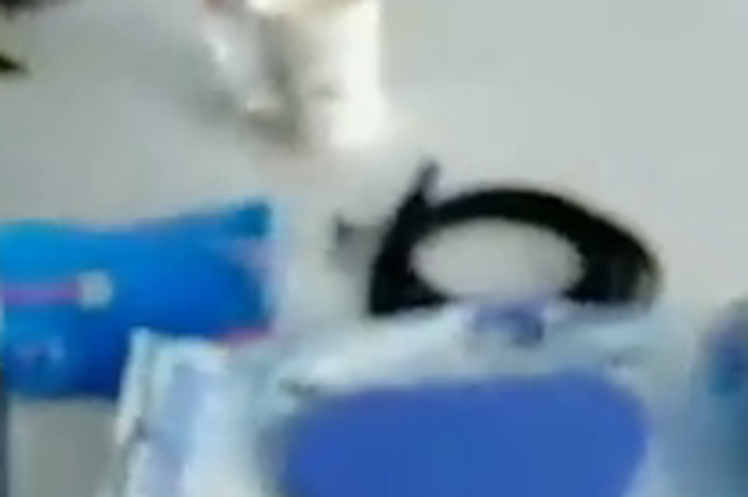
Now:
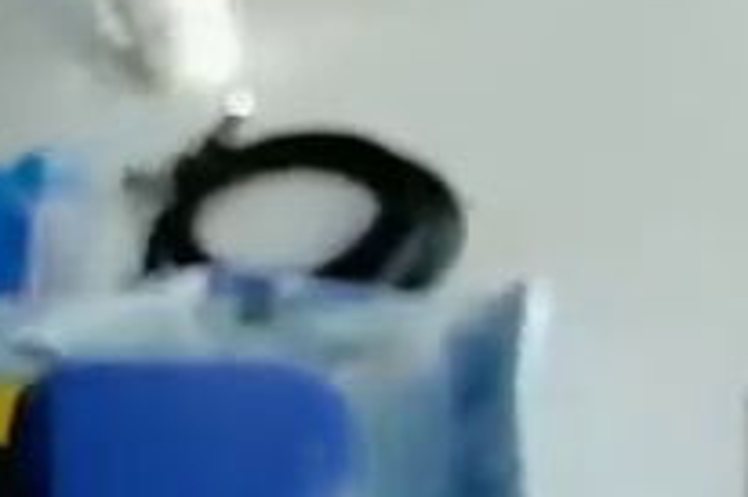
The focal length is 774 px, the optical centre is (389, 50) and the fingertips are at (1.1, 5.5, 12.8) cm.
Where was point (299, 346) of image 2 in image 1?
[576, 361]
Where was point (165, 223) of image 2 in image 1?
[383, 268]
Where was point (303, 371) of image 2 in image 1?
[593, 381]
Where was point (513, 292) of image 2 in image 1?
out of view
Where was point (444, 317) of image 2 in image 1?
[697, 329]
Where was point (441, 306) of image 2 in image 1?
[692, 321]
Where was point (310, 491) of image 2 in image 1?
[614, 480]
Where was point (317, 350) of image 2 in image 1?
[595, 362]
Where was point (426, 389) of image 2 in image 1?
[697, 386]
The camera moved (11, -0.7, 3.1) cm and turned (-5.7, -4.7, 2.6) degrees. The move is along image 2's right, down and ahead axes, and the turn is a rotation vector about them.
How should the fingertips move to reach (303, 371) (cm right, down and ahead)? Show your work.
Same point in image 1: (593, 381)
Lens distortion: too large to triangulate
Depth ≈ 19.2 cm
Right of the camera ≈ -2.3 cm
Down from the camera ≈ 8.5 cm
Offset = (right, down, depth) - fingertips = (-2.3, 8.5, 19.2) - (1.1, 5.5, 12.8) = (-3.4, 3.0, 6.4) cm
Is that point where the fingertips would close? no
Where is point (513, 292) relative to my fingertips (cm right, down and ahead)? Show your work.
Same point in image 1: out of view, so can't triangulate
Depth ≈ 19.5 cm
Right of the camera ≈ 3.3 cm
Down from the camera ≈ 6.4 cm
Offset = (right, down, depth) - fingertips = (3.3, 6.4, 19.5) - (1.1, 5.5, 12.8) = (2.2, 0.9, 6.7) cm
Is that point where the fingertips would close? no
